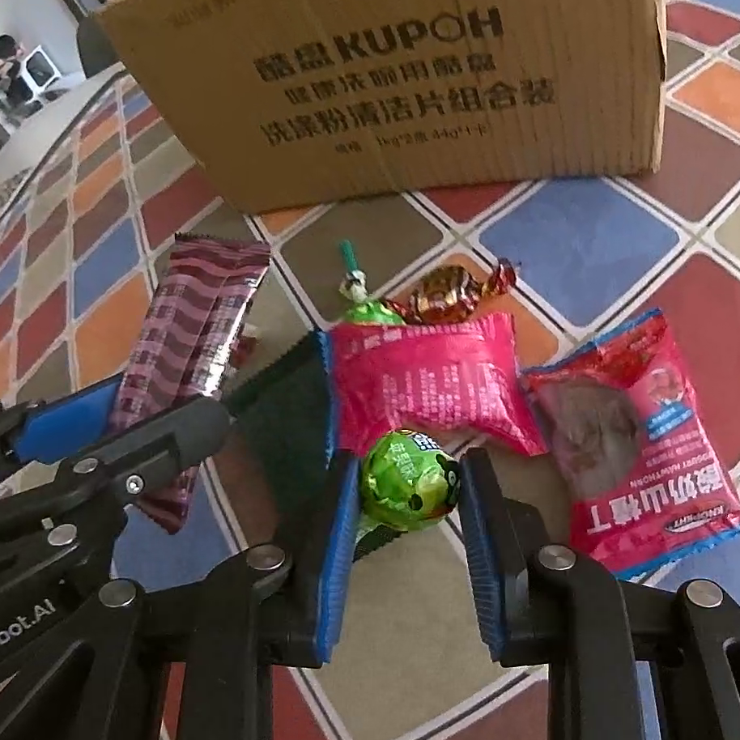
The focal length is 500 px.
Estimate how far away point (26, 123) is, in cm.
82.6
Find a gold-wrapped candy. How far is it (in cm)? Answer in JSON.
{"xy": [455, 290], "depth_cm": 18.4}
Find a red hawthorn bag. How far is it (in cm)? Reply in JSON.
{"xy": [637, 444], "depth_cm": 13.5}
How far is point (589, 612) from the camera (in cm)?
6.3
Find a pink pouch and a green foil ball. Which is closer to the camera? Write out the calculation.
Pink pouch: pixel (431, 387), depth: about 15.2 cm
Green foil ball: pixel (406, 480), depth: about 10.8 cm
Compare the depths: 10.8 < 15.2
Closer to the camera: green foil ball
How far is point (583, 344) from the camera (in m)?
0.18
